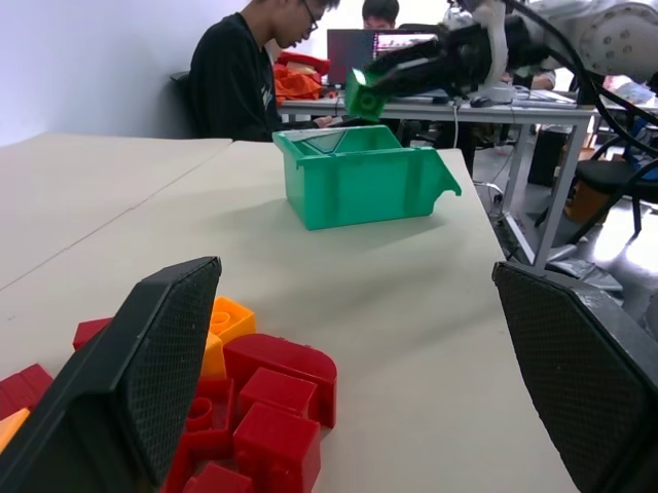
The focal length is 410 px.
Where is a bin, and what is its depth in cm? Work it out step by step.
Pixel: (361, 189)
Opposite edges: (285, 182), (443, 162)
Apparent size = √((443 - 285)² + (182 - 162)²) = 159 px
Actual size ≈ 16.8 cm
Distance = focal length · actual size / apparent size = 410 · 16.8 / 159 = 43.3 cm
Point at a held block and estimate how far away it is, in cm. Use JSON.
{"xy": [363, 95], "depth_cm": 35.9}
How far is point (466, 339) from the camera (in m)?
0.257
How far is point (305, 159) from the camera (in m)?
0.374
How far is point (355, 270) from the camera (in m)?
0.335
